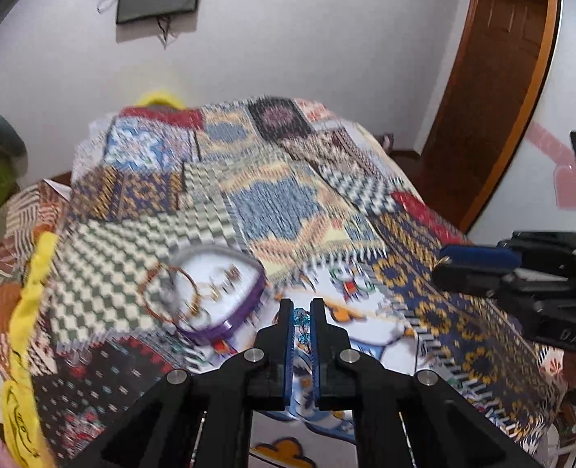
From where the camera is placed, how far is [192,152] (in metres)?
0.500

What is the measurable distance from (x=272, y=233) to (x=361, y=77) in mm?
1551

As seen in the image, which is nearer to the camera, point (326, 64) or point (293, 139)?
point (293, 139)

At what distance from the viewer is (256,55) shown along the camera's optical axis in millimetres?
1077

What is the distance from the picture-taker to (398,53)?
1.285 m

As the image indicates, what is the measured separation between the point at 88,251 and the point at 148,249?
9.0 centimetres

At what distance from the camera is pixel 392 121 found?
171.7cm

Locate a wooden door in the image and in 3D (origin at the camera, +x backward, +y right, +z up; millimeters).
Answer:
(495, 94), at (-1103, 1434, 1012)

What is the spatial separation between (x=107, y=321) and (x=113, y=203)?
209 mm

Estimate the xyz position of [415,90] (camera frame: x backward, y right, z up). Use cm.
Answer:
(-155.7, 97.9, 114.5)

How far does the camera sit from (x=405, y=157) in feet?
6.591

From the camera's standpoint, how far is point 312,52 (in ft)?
3.795

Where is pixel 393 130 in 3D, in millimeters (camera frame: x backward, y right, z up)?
(-1788, 837, 848)

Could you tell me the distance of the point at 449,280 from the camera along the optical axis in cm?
12.2

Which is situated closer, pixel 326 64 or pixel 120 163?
pixel 120 163

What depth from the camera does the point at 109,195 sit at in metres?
0.330

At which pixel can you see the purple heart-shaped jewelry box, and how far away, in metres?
(225,295), 0.222 metres

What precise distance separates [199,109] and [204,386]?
0.797 m

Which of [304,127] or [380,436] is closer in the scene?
[380,436]
